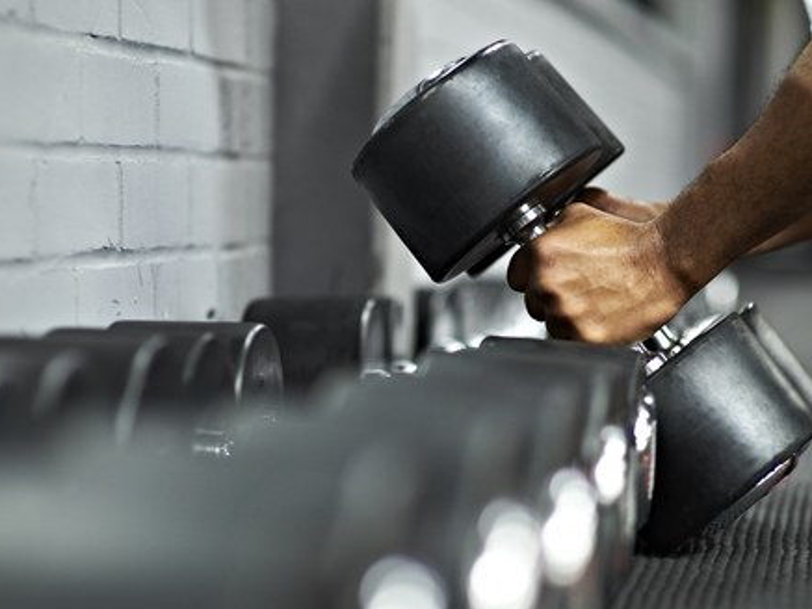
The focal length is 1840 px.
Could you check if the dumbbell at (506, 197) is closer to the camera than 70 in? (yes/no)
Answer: Yes.
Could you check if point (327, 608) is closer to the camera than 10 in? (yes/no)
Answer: No.
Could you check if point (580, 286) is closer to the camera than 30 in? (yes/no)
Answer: No.
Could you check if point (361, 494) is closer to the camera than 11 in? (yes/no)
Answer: No.
